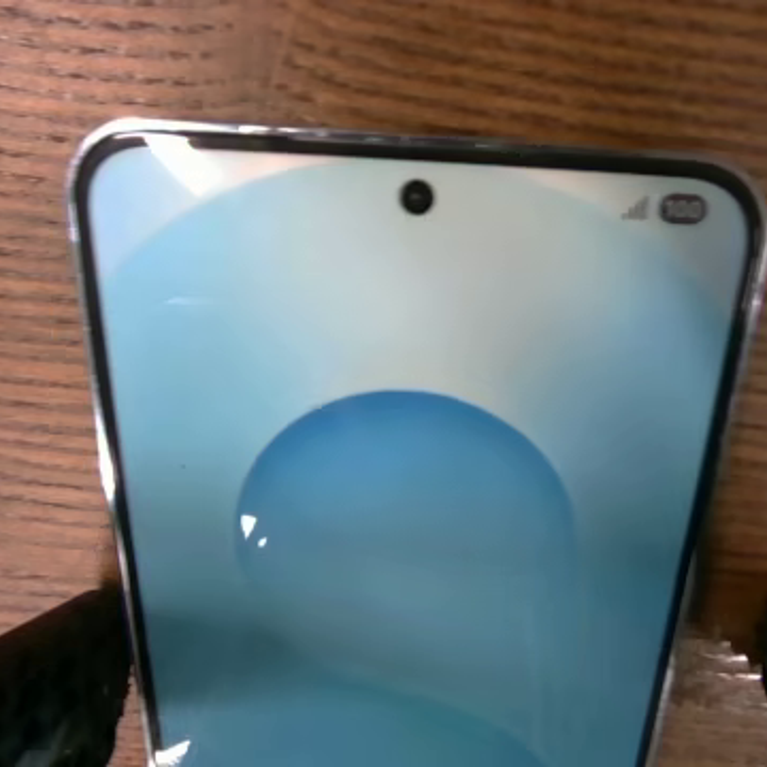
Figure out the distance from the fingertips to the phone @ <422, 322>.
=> 4.5 centimeters
